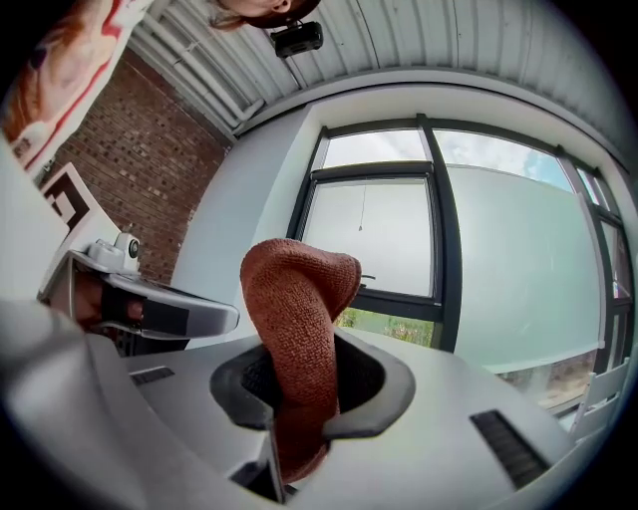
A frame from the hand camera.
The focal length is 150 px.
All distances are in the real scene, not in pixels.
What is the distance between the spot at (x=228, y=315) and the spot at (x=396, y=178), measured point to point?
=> 113.7 centimetres
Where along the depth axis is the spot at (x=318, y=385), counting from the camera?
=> 6.3 centimetres
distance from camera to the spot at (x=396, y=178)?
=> 90.5 centimetres
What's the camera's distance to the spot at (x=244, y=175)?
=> 113.8 centimetres
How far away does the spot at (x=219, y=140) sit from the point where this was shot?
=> 158.3 centimetres
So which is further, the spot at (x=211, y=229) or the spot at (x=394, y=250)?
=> The spot at (x=211, y=229)
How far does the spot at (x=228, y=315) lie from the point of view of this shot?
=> 13.1 centimetres
